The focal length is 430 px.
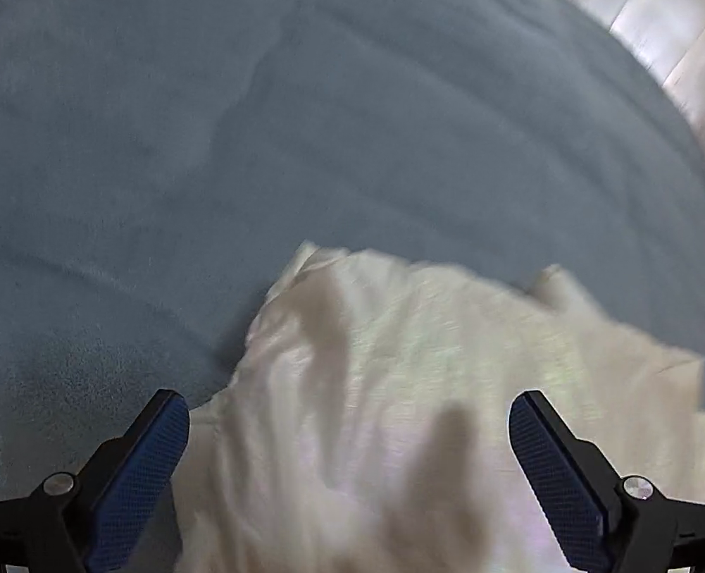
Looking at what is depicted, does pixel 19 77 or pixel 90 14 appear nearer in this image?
pixel 19 77

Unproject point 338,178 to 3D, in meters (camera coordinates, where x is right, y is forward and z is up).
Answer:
(-0.010, 0.298, 0.074)

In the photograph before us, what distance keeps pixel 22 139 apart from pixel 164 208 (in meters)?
0.12

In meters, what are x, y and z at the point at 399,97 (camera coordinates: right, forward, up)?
(0.042, 0.361, 0.166)

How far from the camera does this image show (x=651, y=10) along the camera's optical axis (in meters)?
0.80

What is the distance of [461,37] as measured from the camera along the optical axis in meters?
0.46

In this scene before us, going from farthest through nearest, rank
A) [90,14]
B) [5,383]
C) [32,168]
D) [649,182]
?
[649,182] → [90,14] → [32,168] → [5,383]

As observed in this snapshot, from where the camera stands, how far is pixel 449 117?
37.8cm

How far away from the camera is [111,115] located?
0.25 meters

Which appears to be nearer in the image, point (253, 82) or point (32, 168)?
point (32, 168)

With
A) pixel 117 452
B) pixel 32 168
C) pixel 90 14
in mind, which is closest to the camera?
pixel 117 452

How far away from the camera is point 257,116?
29.2cm

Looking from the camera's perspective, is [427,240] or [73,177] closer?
[73,177]

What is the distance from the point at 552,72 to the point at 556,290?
16.94 inches

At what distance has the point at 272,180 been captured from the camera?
0.28 meters

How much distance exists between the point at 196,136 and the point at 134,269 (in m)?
0.10

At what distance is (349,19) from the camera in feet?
1.27

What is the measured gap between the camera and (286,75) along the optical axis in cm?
31.9

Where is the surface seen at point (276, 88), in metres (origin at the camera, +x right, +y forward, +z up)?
(-0.058, 0.310, 0.152)

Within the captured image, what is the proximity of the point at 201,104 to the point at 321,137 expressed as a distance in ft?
0.30

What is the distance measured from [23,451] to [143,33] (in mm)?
310

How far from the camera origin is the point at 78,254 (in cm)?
20.7

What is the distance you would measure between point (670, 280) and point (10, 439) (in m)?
0.66
